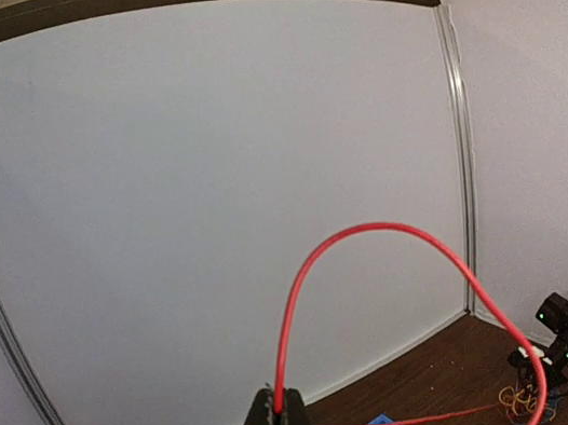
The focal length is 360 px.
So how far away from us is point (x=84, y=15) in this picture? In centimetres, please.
Maybe 217.2 centimetres.
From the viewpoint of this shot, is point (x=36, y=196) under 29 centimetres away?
no
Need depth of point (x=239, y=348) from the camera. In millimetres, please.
Depth: 753 millimetres.
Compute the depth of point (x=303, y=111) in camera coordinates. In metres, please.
0.744 metres or so.
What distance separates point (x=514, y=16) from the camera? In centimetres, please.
It's roughly 69.1 centimetres from the lens.
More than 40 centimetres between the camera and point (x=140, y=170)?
yes
